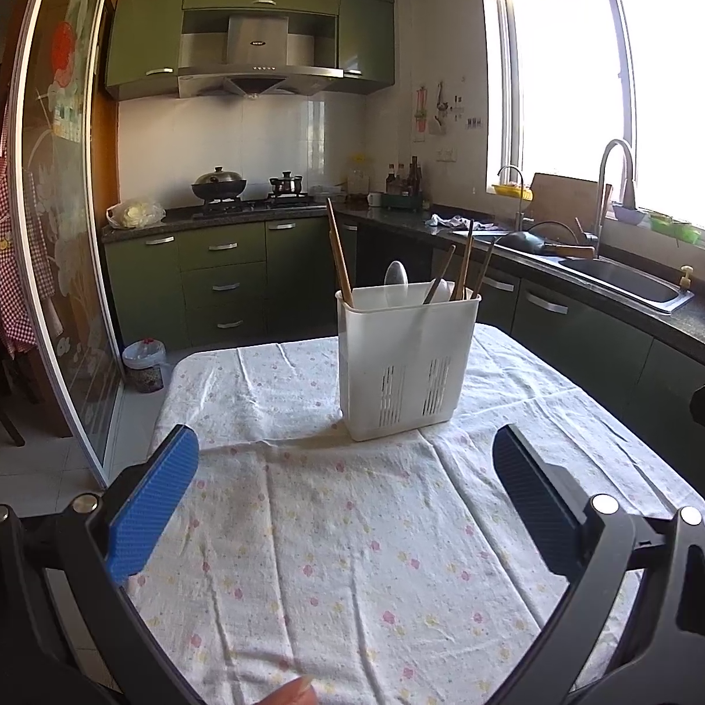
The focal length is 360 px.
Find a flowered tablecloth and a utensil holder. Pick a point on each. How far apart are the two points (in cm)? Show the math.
Flowered tablecloth: pixel (348, 548), depth ≈ 26.1 cm
Utensil holder: pixel (408, 363), depth ≈ 35.8 cm
Gap across the image ≈ 16.2 cm
Depth gap = 35.8 - 26.1 = 9.7 cm
Straight-line distance = √(gap across the image² + depth gap²) = √(16.2² + 9.7²) = 18.9 cm
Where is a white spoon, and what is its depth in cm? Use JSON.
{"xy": [396, 280], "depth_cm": 38.8}
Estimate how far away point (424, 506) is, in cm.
30.2
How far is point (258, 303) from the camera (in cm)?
200.3
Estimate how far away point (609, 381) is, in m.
0.650
